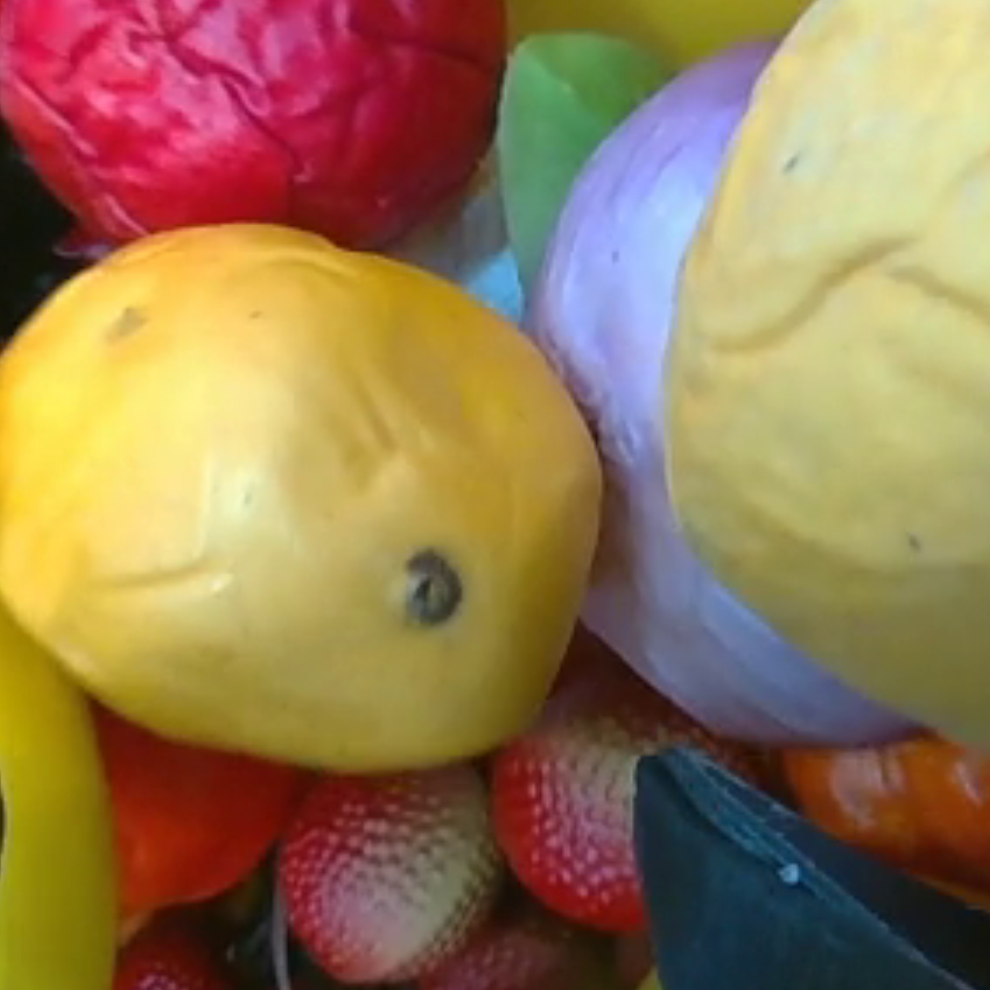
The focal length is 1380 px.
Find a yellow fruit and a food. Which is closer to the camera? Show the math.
Yellow fruit: pixel (288, 484), depth: about 13.4 cm
Food: pixel (250, 19), depth: about 16.2 cm
Compare the depths: 13.4 < 16.2
Closer to the camera: yellow fruit
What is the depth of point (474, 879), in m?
0.20
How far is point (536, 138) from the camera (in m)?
0.18
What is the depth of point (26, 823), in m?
0.16
